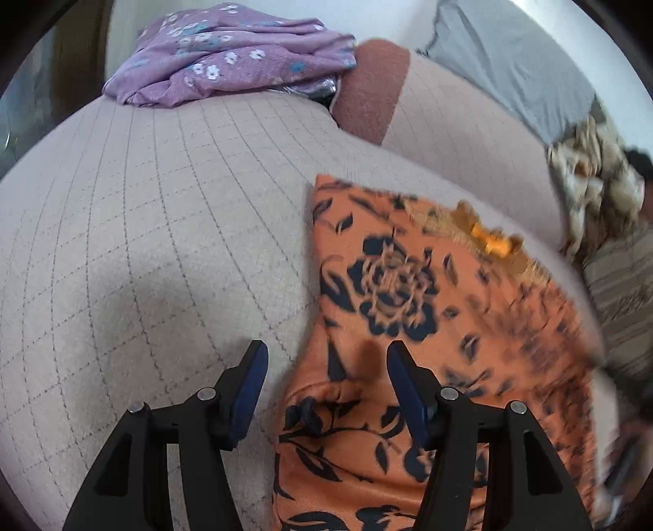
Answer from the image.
<question>Is the spot at pixel column 214, row 416 more in the foreground than the spot at pixel column 496, row 246? True or false?</question>
<answer>true</answer>
<question>What is the distance between the camera and the spot at pixel column 335, row 287 (mm)? Number only.</question>
<answer>149</answer>
<question>If I'm looking through this camera, how far away is the spot at pixel column 449, row 380 (mm)? Number only.</question>
<answer>143</answer>
<question>Say which is nearer to the lens: the spot at pixel column 135, row 322 or the spot at pixel column 391, row 212.</question>
<answer>spot at pixel column 135, row 322</answer>
